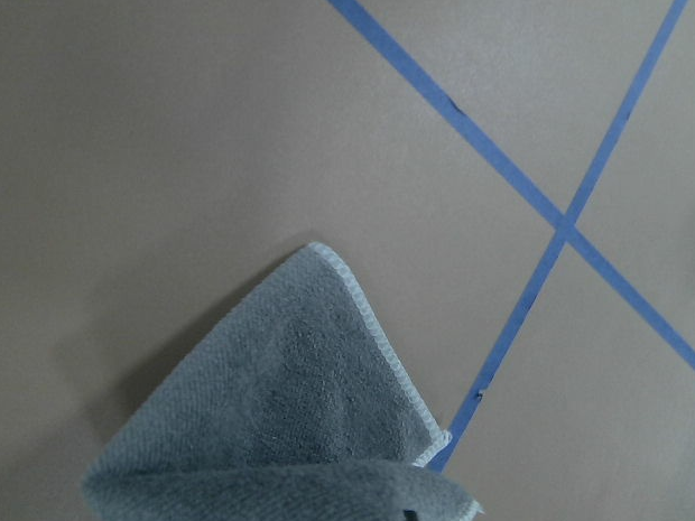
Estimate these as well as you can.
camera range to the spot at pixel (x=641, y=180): 320mm
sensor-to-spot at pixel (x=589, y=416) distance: 314mm
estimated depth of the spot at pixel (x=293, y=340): 213mm
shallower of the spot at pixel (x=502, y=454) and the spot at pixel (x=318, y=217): the spot at pixel (x=318, y=217)
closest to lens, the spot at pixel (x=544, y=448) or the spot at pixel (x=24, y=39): the spot at pixel (x=24, y=39)
